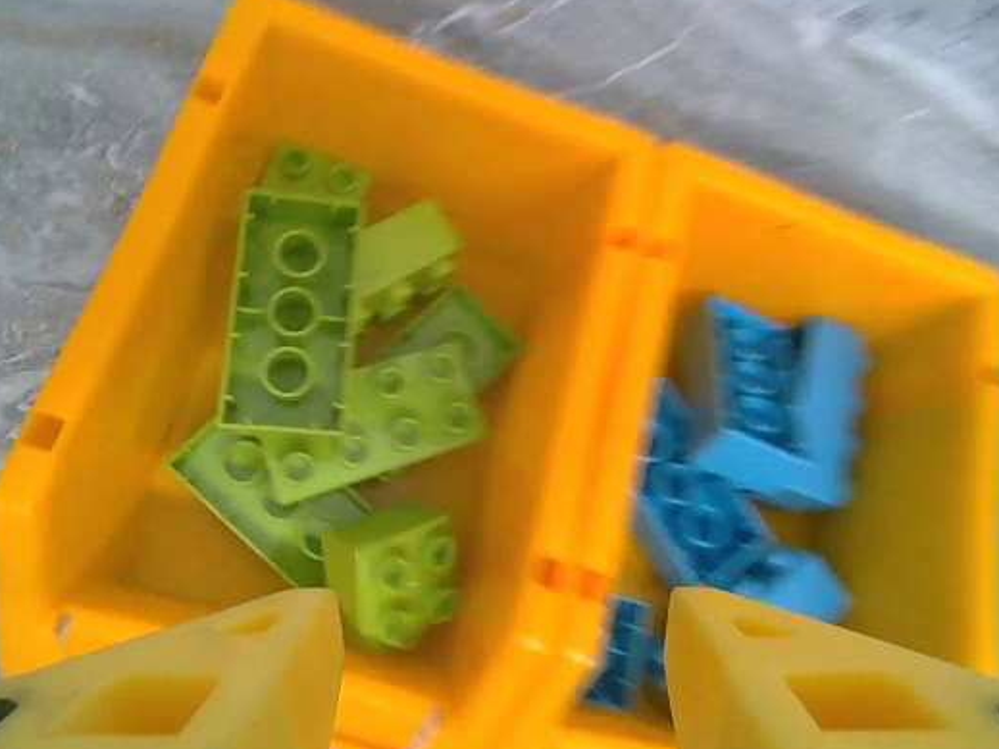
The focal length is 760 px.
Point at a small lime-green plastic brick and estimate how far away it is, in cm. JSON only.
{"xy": [391, 559], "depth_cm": 20.3}
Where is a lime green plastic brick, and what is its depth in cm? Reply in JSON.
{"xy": [220, 463], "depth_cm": 21.9}
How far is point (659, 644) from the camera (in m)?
0.23
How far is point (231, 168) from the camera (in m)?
0.20
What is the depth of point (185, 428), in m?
0.23
